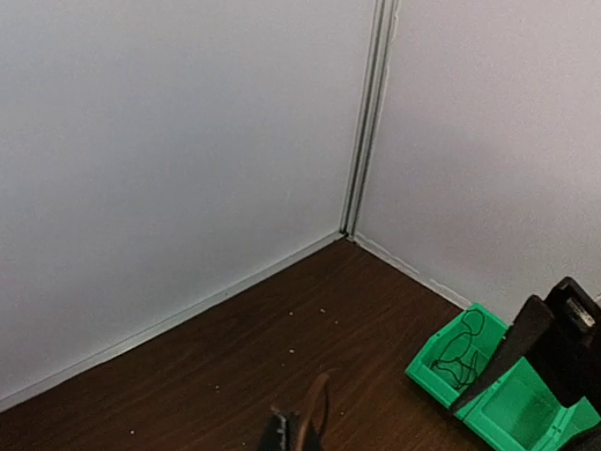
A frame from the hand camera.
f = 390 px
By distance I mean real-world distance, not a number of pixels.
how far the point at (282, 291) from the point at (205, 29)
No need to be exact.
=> Approximately 48 centimeters.
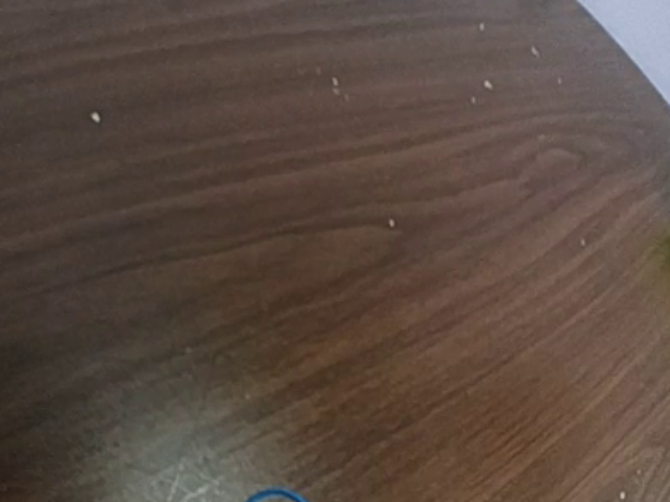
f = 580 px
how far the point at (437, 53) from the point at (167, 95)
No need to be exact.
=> Approximately 21 centimeters.
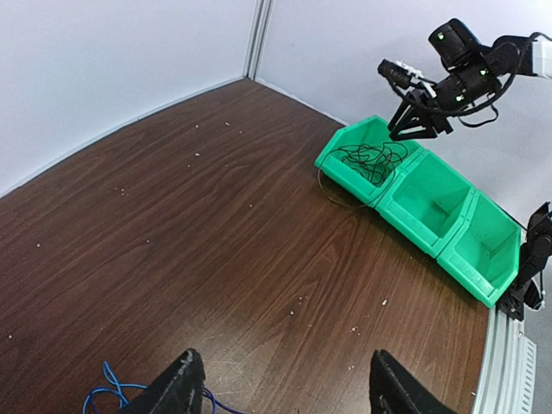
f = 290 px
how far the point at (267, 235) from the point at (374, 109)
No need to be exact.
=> Approximately 44 centimeters.
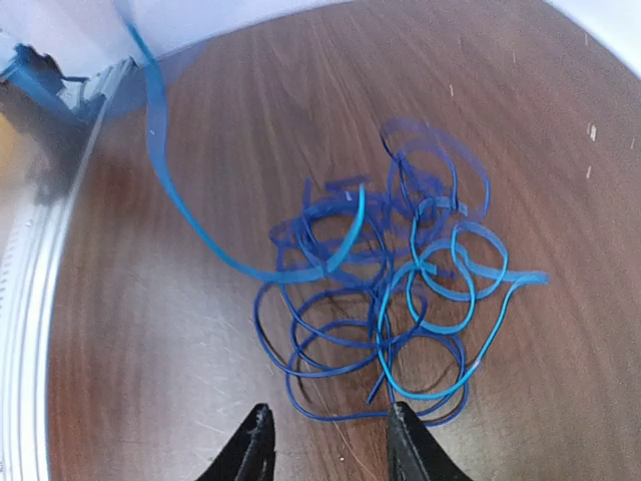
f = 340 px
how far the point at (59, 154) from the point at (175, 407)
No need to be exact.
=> Approximately 37 centimeters.
